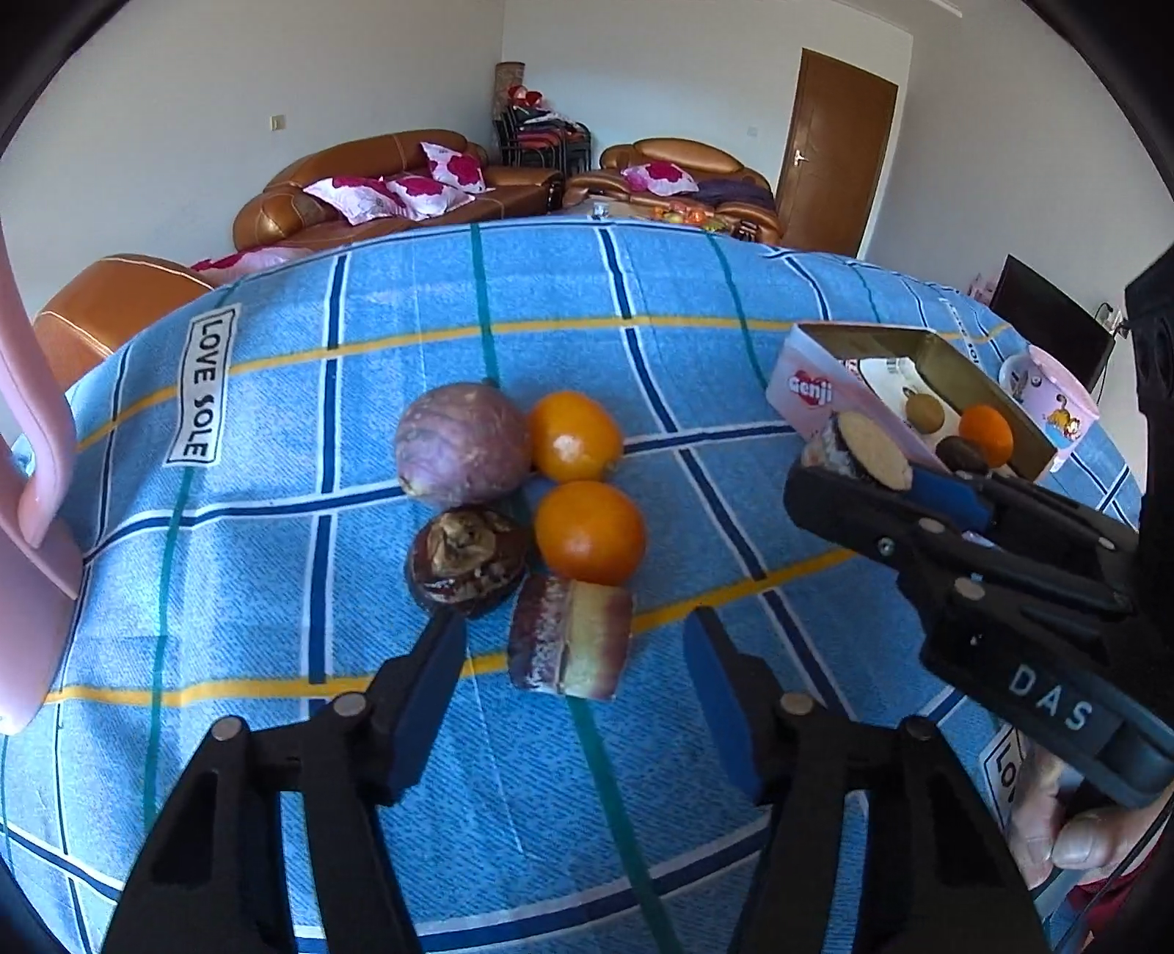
The real width of the purple round fruit at (463,441) is roughly 5 cm.
The depth at the purple round fruit at (463,441) is 13 cm.
